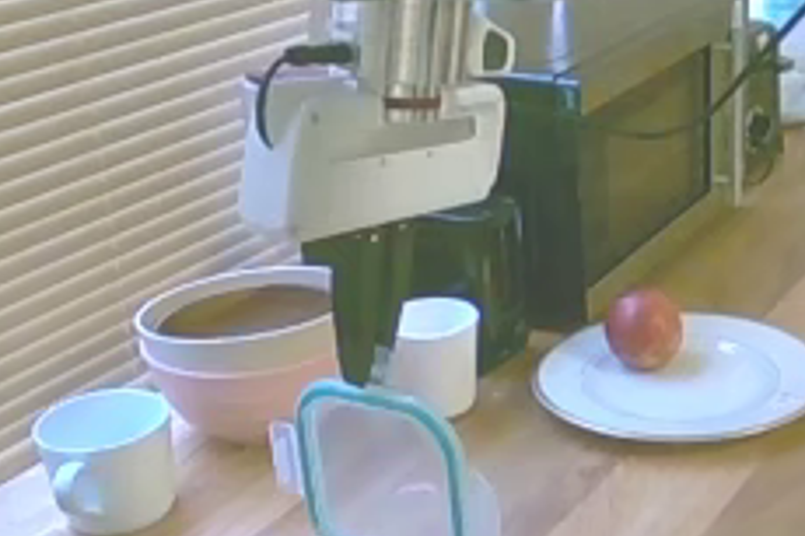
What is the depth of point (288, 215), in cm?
69.5
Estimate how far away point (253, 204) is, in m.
0.701
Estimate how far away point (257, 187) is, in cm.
69.7
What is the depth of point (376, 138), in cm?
74.2
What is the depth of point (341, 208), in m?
0.729
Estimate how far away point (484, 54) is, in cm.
77.3
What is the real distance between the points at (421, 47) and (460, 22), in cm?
2.8
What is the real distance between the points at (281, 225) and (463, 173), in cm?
15.7
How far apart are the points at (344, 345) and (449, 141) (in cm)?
13.3
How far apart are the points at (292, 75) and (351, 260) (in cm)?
12.3
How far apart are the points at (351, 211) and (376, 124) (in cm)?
4.9
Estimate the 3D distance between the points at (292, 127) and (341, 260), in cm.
11.5
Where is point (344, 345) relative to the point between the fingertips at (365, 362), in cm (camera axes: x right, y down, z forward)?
-1.1, -1.0, -0.9
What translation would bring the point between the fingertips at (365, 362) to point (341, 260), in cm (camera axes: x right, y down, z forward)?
-1.0, -5.6, -3.6
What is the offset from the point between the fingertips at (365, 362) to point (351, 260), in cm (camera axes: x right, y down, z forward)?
-0.4, -5.6, -4.1
